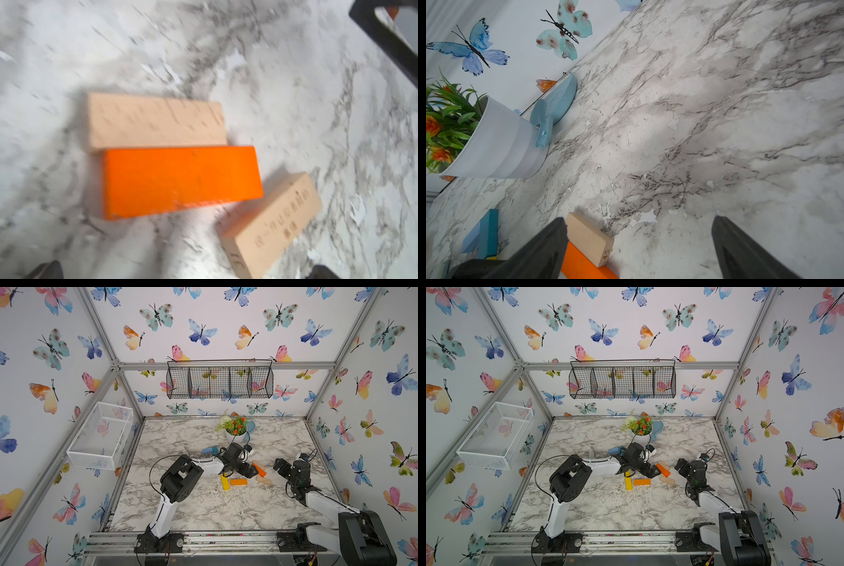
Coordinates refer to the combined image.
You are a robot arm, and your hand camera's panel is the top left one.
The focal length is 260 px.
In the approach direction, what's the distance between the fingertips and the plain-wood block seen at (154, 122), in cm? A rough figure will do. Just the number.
6
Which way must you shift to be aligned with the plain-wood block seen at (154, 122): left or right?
left
